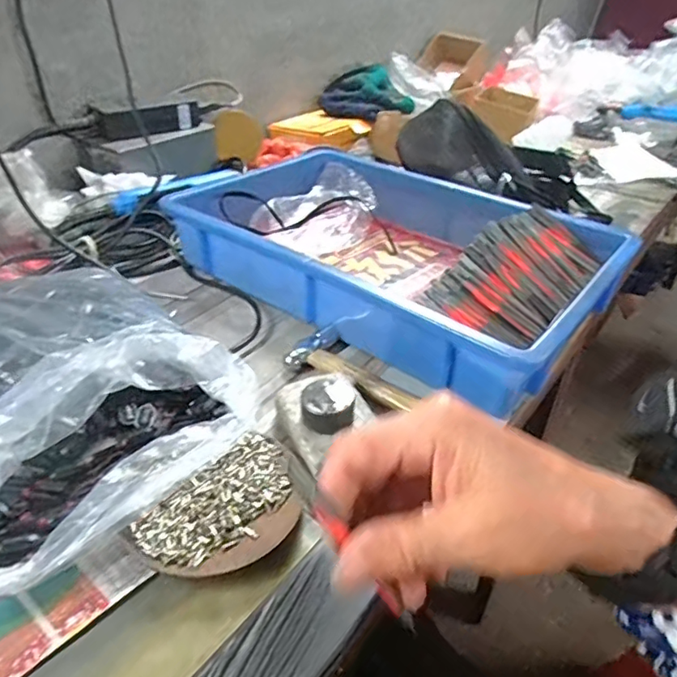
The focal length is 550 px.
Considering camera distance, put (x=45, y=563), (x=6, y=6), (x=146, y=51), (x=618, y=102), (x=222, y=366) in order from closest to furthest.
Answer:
(x=45, y=563)
(x=222, y=366)
(x=6, y=6)
(x=146, y=51)
(x=618, y=102)

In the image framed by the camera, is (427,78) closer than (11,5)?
No

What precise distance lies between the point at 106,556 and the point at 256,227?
1.353ft

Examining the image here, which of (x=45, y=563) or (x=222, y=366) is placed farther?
(x=222, y=366)

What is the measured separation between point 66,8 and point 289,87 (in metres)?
0.416

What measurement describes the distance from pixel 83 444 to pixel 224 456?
4.29 inches

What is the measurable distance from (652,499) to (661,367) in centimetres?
171.2

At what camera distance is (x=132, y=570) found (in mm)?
324

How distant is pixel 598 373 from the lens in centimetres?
170.1

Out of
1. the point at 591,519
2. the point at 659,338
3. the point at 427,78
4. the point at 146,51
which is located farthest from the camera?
the point at 659,338

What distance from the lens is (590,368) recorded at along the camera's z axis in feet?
5.583

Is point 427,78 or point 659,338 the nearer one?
point 427,78

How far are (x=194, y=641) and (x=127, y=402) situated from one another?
193 millimetres

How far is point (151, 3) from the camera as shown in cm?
71.6

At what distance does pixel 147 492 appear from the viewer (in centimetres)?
34.8

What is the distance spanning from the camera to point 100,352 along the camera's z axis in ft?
1.239

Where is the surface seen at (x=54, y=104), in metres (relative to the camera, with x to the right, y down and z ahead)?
(-0.339, -0.279, 0.659)

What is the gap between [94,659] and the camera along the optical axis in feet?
0.933

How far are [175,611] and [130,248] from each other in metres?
0.433

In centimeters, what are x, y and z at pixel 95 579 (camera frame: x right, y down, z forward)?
(-14.1, 13.9, 31.9)

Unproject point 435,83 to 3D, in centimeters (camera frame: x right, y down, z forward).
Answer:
(21.0, -55.4, 120.1)

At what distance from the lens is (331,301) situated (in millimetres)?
502

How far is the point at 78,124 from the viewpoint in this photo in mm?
682
